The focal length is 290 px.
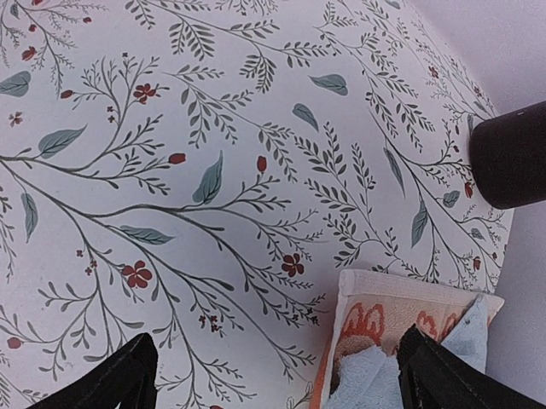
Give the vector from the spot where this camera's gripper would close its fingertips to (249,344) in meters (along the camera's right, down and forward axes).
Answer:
(-0.016, 0.031, 0.062)

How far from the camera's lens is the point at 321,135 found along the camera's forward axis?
19.1 cm

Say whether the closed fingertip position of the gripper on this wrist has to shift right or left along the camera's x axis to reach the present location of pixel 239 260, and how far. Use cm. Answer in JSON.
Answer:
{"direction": "left", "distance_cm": 2.1}

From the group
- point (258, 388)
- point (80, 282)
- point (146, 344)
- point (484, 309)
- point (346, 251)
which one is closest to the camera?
point (146, 344)

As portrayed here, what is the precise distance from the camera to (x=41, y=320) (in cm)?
11.7

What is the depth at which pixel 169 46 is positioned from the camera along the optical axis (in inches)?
6.42

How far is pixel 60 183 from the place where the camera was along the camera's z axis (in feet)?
0.432

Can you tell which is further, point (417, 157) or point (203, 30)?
point (417, 157)

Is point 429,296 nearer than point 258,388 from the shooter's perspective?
No

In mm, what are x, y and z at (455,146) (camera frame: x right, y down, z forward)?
(179, -55, 246)

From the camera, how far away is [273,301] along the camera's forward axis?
165mm

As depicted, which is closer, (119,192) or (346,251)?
(119,192)

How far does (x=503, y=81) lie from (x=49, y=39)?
483mm

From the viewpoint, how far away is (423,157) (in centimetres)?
22.5

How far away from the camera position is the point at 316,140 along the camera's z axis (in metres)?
0.189

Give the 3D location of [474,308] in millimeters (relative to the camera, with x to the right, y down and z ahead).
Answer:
(187, 99, 215)

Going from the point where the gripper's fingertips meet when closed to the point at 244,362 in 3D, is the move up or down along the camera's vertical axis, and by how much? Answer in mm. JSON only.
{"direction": "down", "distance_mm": 42}

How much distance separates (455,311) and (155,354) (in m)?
0.242

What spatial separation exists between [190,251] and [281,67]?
0.136 metres

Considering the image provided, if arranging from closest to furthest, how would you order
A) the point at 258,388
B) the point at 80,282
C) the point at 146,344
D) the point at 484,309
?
1. the point at 146,344
2. the point at 80,282
3. the point at 258,388
4. the point at 484,309

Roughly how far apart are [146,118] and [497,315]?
38.7 cm

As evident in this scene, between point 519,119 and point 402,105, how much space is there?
0.121 metres

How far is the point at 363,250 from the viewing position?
190 mm

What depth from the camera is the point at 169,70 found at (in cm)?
16.1

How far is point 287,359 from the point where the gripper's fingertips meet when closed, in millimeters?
82

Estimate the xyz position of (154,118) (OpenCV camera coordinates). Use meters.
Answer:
(-0.070, -0.049, 0.155)

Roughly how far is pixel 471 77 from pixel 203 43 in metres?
0.323
